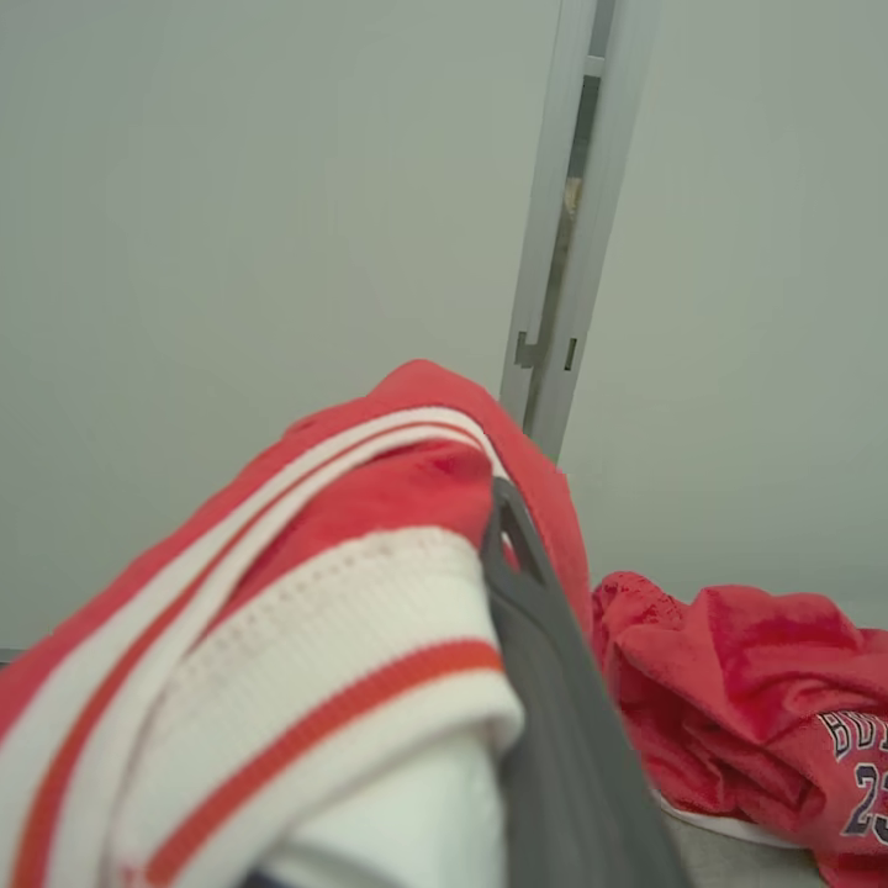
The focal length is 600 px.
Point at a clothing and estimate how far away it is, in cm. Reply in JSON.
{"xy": [819, 735], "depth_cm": 26.4}
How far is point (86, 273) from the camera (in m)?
0.568
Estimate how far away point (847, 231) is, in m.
0.626
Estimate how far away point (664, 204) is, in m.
0.599
